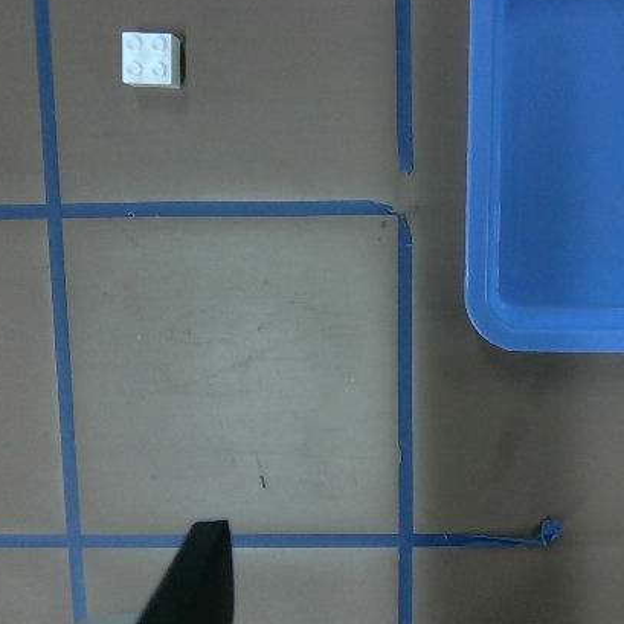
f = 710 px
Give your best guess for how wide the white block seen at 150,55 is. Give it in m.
0.035 m
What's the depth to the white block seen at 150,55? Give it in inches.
17.9 in
